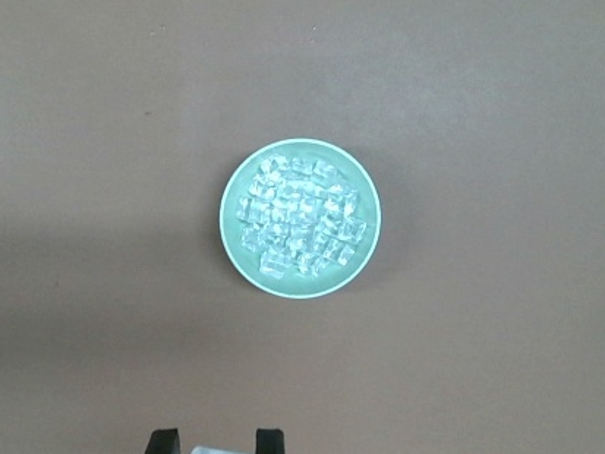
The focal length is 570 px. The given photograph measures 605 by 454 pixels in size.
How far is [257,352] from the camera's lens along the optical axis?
0.545 meters

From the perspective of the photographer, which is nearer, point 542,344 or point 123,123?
point 123,123

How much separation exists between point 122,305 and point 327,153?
243 millimetres

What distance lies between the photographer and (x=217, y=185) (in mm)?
523

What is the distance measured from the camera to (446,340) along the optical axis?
55.1 centimetres

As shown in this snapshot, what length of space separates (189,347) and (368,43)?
32.7 centimetres

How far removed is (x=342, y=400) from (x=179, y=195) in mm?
254

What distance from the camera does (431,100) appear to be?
52.2cm

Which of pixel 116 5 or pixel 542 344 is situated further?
pixel 542 344

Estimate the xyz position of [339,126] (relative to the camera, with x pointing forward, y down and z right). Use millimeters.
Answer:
(521, -90, 32)

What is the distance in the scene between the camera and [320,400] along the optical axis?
55.4 centimetres

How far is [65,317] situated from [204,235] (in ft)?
0.527

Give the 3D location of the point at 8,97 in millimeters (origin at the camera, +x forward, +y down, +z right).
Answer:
(504, -120, -271)

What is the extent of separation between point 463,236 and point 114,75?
352 mm

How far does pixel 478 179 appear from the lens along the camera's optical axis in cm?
53.3

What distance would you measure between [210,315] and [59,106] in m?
0.240

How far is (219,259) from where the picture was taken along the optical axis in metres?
0.532

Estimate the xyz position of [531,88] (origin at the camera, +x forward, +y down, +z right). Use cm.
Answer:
(52.5, -12.2, 20.1)

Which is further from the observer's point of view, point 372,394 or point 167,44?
point 372,394

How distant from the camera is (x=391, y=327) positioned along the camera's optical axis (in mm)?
547

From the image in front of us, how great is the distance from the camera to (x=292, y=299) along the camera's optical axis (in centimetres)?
53.9
